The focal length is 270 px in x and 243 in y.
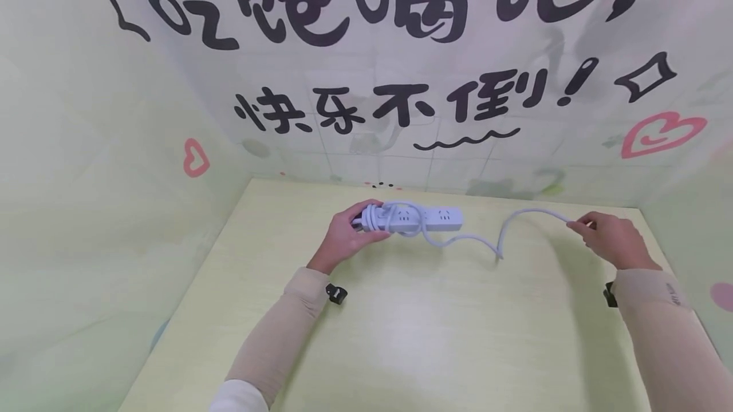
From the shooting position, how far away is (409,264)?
23.43 inches

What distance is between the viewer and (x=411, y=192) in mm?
729

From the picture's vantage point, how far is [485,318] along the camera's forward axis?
513 millimetres

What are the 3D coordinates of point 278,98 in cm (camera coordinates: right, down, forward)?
(-18.0, -21.4, 50.5)

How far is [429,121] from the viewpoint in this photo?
0.519m

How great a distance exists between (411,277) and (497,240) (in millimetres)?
225

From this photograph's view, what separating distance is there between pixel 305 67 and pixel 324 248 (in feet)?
1.080

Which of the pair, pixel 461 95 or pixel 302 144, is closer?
pixel 461 95

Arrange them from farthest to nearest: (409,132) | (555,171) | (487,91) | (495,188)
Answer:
(495,188)
(555,171)
(409,132)
(487,91)

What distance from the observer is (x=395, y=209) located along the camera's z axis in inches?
19.30

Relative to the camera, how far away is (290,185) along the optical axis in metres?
0.740

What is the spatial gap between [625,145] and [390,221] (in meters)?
0.478

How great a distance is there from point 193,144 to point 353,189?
374 mm

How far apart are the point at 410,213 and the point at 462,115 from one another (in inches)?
8.67

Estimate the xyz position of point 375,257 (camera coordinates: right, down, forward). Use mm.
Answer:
(-2, 132, 608)

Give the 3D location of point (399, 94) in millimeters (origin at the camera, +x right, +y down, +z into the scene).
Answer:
(40, -210, 474)

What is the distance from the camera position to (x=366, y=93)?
484mm

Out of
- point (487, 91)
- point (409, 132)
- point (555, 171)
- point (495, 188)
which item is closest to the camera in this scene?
point (487, 91)

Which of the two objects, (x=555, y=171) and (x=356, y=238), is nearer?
(x=356, y=238)

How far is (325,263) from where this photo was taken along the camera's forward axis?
17.85 inches

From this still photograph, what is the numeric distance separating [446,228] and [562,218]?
0.278 meters

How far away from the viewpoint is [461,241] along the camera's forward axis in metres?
0.629
